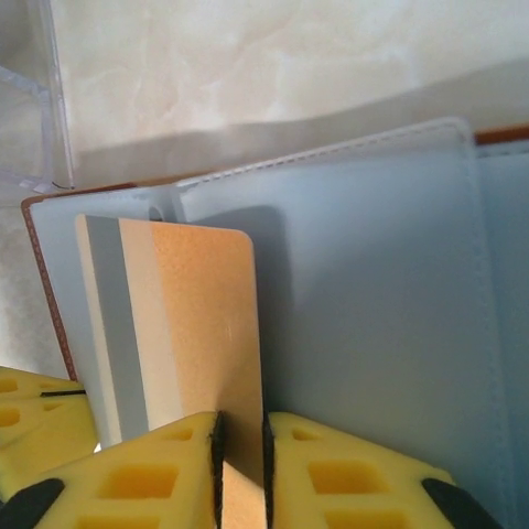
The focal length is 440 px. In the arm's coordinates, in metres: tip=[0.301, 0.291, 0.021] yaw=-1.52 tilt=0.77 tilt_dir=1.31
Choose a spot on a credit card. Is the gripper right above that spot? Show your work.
Credit card: pixel (179, 319)
Spot straight below the gripper: (245, 433)
Error right in the image ≈ -0.015 m
Error up in the image ≈ 0.024 m
Image right, in the arm's axes = (cos(yaw), sin(yaw)) = (cos(-1.52), sin(-1.52)) = (0.051, -0.999)
Image up, in the arm's axes = (-sin(yaw), cos(yaw)) = (0.999, 0.051)
Move = error right · image right + error up · image up = -0.015 · (0.051, -0.999) + 0.024 · (0.999, 0.051) = (0.023, 0.016) m
Goal = tip + move = (0.301, 0.291) + (0.023, 0.016) = (0.324, 0.307) m
Length of the move = √(0.023² + 0.016²) = 0.028 m
Lined up (within 0.02 m)? 0.028 ≥ 0.02, so no
